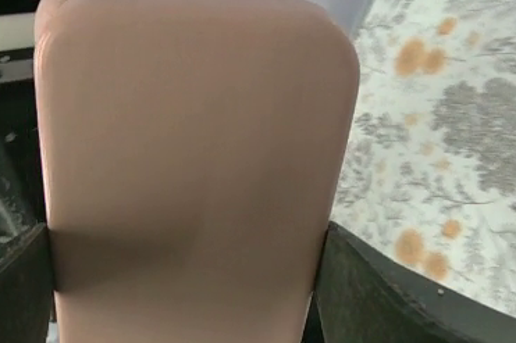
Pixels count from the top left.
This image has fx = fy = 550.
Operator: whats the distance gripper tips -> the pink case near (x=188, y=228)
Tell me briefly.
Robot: The pink case near (x=188, y=228) lies roughly 19 mm from the fingertips.
